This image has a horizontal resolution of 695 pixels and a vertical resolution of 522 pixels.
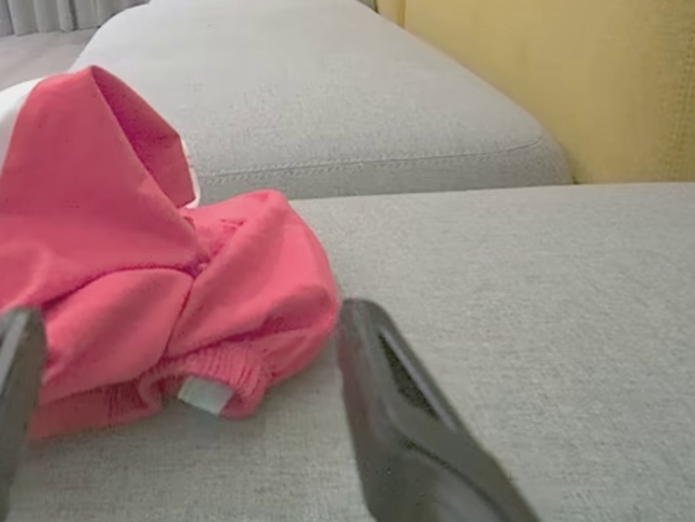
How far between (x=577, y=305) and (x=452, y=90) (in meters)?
0.483

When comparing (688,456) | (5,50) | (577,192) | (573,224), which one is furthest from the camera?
(5,50)

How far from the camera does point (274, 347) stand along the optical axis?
25.6cm

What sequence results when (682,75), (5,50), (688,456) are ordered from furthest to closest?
(5,50) > (682,75) > (688,456)

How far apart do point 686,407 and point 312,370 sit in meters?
0.132

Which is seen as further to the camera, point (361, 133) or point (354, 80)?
point (354, 80)

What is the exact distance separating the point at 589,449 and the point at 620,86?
49.3 cm

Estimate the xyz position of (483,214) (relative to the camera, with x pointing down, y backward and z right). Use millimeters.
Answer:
(-27, -450, 76)

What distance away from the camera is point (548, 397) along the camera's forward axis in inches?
11.31

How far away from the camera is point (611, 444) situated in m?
0.267

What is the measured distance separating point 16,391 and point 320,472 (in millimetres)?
170

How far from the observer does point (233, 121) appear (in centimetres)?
69.9

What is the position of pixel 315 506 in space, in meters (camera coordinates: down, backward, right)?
(0.078, -0.232, -0.010)

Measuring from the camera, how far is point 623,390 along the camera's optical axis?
11.58 inches

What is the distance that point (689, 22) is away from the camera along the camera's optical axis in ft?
2.006

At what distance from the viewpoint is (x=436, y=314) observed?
335mm

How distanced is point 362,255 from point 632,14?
0.401 m

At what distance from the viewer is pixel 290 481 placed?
0.240 m

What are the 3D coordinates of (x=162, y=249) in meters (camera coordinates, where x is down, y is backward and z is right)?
(-0.004, -0.242, -0.063)

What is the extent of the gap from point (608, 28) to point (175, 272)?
570 millimetres

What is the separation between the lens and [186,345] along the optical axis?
234 mm

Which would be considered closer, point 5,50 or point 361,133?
point 361,133

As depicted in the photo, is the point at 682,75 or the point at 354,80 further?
the point at 354,80
